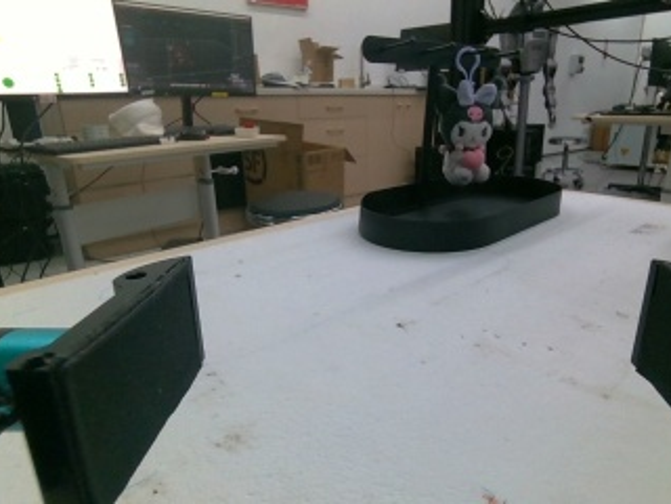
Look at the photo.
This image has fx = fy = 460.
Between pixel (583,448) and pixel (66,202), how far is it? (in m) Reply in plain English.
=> The actual distance between pixel (66,202) and pixel (583,448) is close to 1.848 m.
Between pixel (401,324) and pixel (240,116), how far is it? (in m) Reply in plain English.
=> The actual distance between pixel (240,116) and pixel (401,324) is close to 2.545 m.
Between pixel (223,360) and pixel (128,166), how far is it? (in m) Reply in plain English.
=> The actual distance between pixel (128,166) and pixel (223,360) is close to 2.028 m.
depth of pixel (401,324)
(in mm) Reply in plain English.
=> Pixel (401,324) has a depth from the camera of 287 mm.
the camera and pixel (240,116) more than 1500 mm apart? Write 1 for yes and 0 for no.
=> 1
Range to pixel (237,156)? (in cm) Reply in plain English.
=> Along the camera's viewing axis, pixel (237,156) is 255.5 cm out.
